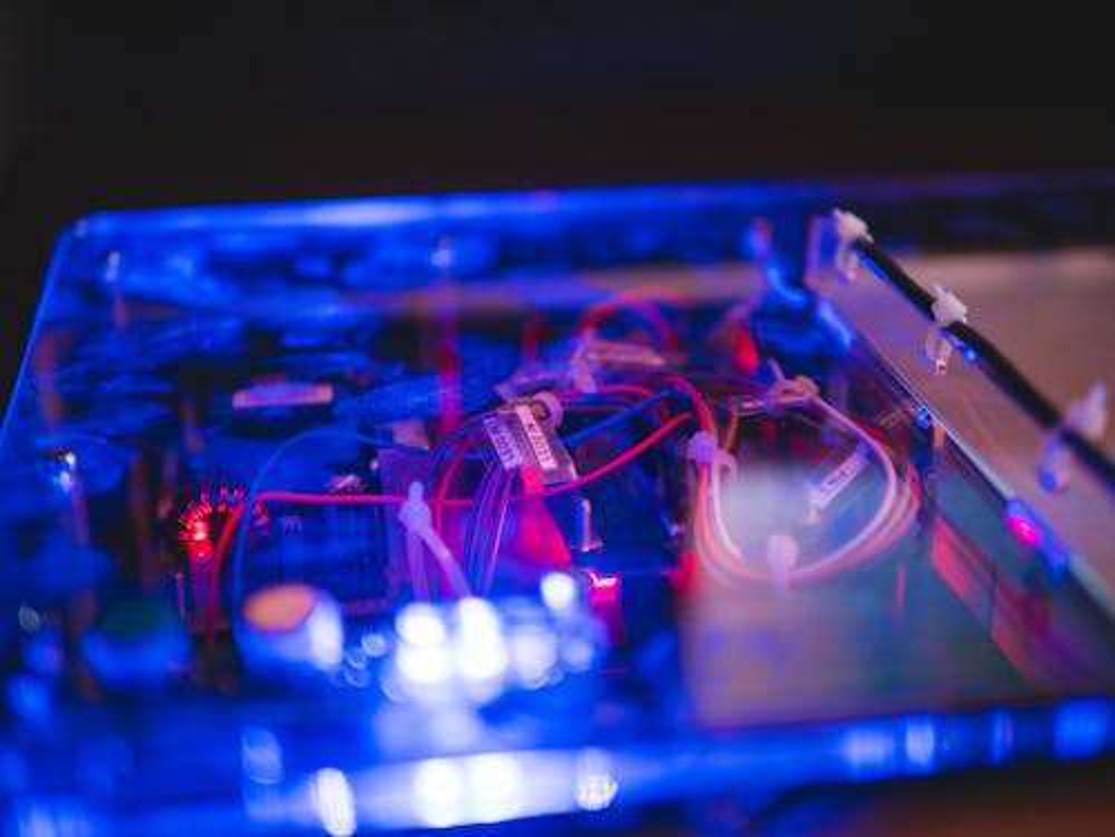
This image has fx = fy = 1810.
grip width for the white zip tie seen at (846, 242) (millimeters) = 10
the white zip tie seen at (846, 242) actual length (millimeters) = 20
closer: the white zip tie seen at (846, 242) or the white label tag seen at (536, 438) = white label tag
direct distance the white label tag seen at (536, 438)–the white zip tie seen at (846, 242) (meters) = 0.132
